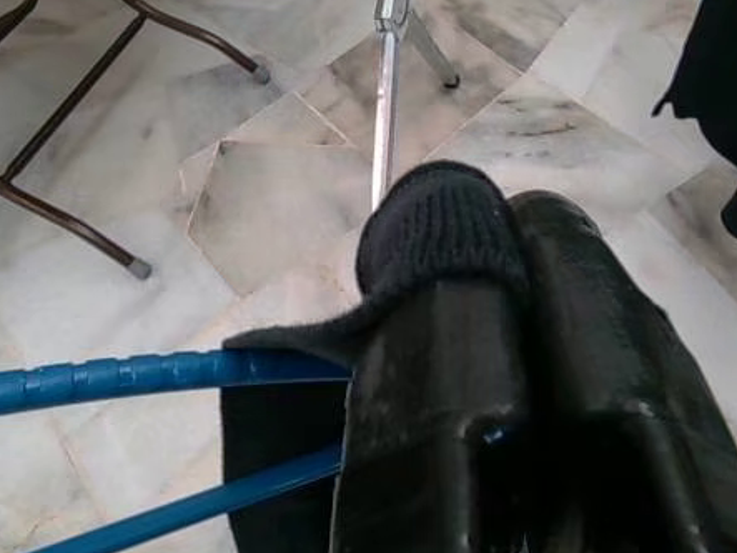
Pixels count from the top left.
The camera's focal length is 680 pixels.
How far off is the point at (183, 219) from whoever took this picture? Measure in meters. around 1.062 m
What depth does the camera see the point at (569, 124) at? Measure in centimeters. around 109.2 cm
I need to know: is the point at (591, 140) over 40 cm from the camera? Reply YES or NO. YES
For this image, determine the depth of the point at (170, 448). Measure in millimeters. around 850 mm
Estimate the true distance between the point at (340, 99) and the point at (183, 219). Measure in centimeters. around 35.3 cm
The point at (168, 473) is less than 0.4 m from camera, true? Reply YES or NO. NO
